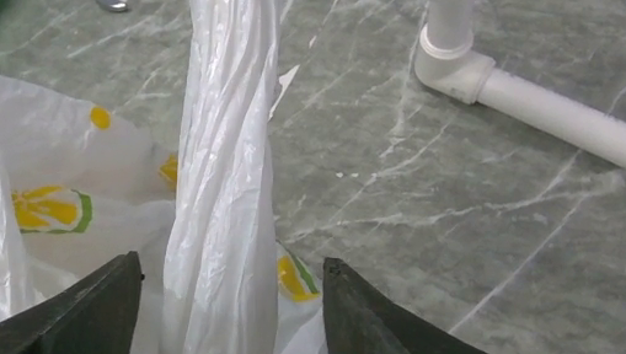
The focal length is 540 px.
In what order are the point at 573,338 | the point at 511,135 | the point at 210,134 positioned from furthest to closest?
the point at 511,135 > the point at 573,338 > the point at 210,134

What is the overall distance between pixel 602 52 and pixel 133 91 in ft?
1.15

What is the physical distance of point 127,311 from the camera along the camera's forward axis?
129 millimetres

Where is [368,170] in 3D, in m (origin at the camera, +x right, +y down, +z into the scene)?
(0.038, -0.004, 0.384)

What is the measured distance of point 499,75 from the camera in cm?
37.2

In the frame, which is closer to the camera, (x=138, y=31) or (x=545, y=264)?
(x=545, y=264)

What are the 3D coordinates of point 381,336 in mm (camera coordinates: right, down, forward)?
(11, 26, 89)

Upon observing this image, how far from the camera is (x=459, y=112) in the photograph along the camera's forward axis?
1.298 ft

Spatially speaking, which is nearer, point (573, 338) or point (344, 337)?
point (344, 337)

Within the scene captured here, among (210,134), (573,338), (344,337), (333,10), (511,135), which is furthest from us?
(333,10)

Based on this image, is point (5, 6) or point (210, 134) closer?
point (210, 134)

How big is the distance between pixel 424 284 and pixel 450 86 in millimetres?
135

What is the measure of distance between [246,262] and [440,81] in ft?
0.94

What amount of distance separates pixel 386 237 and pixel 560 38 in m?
0.20

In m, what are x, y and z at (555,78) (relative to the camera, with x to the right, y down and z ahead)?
(0.168, -0.069, 0.400)

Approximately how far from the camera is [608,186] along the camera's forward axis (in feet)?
1.20

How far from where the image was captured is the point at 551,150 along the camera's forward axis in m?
0.38

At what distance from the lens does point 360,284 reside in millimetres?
119

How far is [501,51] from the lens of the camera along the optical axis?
41.2 cm

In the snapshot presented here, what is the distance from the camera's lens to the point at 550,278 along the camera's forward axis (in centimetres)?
34.6

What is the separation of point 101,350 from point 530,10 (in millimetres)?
410

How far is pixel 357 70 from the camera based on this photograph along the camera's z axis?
1.367 ft

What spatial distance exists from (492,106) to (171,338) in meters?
0.31
